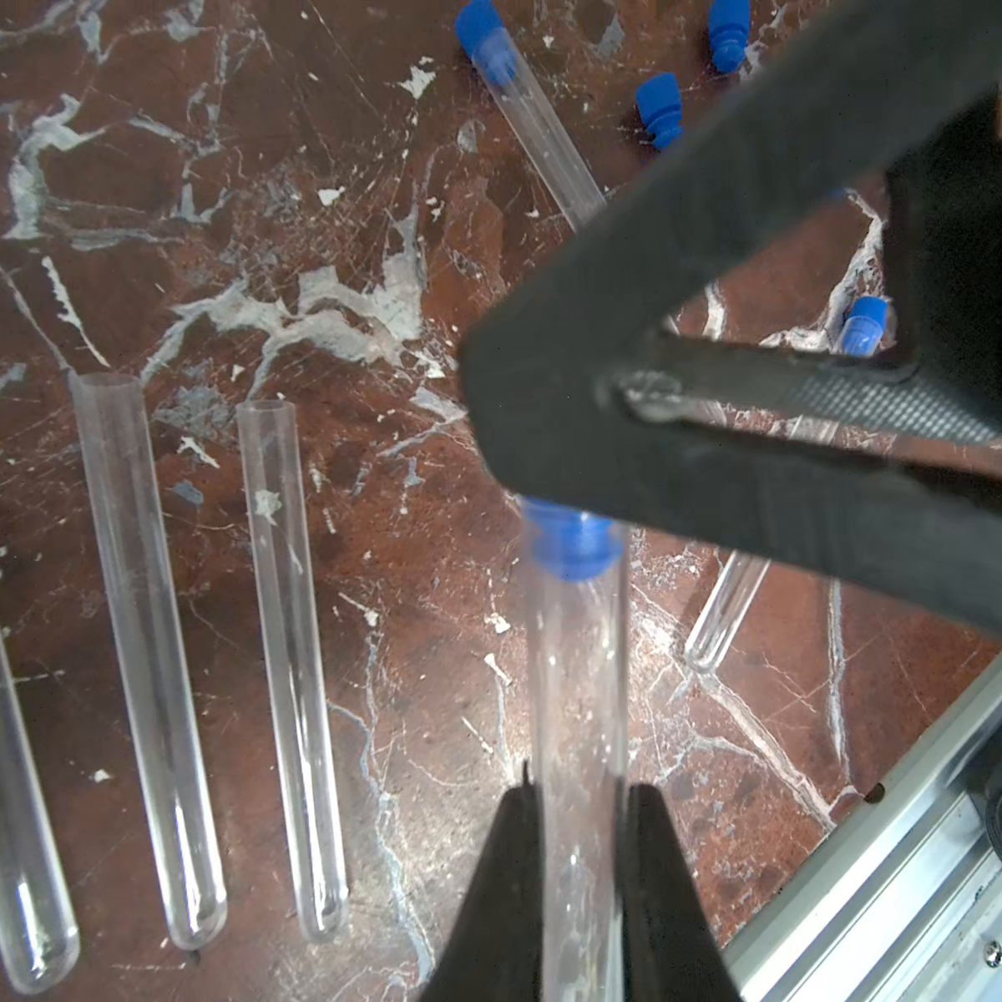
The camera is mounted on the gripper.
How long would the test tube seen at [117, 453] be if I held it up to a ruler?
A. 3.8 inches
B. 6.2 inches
B
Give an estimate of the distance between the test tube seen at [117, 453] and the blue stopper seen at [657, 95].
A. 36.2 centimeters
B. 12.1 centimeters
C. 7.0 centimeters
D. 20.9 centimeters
D
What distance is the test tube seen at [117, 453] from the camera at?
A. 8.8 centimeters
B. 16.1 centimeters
B
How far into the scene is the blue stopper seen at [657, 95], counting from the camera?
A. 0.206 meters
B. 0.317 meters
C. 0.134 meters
A
